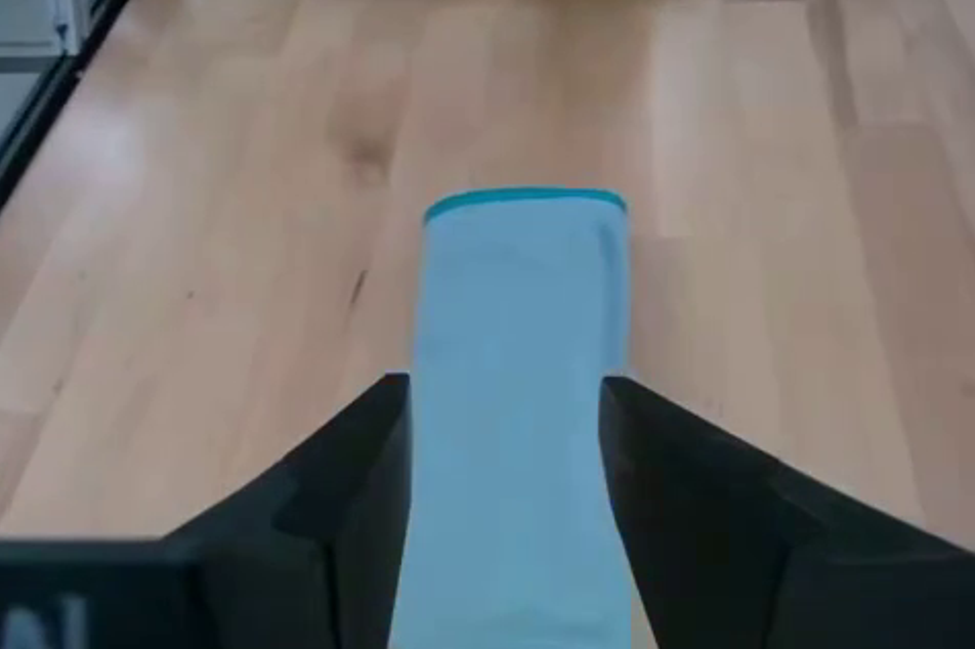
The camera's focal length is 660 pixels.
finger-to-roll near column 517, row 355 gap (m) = 0.16
